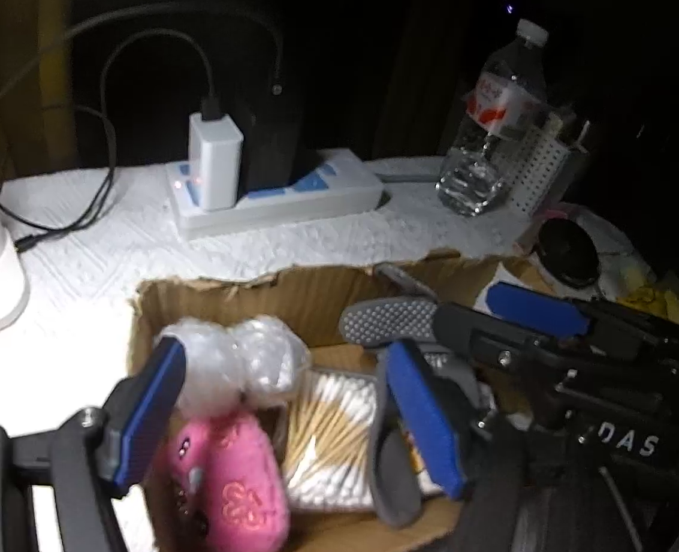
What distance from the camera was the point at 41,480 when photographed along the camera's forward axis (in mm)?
56

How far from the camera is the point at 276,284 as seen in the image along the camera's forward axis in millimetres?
173

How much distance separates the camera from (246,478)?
124 mm

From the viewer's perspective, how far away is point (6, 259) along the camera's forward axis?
17.4 centimetres

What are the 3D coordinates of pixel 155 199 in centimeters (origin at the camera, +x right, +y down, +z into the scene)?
(-15.1, -6.2, 27.1)

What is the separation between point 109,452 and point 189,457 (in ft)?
0.245

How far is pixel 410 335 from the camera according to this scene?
191mm

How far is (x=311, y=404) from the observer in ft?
0.571

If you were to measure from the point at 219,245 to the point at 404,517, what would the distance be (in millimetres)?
216

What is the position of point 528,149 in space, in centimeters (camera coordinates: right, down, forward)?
(24.5, -15.2, 40.2)

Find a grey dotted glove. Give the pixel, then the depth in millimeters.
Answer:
(385,323), 190 millimeters

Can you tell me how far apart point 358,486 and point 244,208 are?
203mm

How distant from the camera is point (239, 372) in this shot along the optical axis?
14.6cm

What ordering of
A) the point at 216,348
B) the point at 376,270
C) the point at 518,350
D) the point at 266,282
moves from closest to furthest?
the point at 518,350
the point at 216,348
the point at 266,282
the point at 376,270

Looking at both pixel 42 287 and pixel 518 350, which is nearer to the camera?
pixel 518 350

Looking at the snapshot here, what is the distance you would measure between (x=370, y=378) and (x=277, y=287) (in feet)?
0.220

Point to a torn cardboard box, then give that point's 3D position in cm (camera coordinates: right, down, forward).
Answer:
[226,293], at (-5.2, 0.9, 16.5)

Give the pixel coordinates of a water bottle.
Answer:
(496, 123)

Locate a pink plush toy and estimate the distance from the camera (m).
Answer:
(235, 488), 0.120 m

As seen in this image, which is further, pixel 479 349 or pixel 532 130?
pixel 532 130

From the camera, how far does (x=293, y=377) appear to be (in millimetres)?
160

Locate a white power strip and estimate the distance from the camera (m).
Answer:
[280,201], 0.281 m
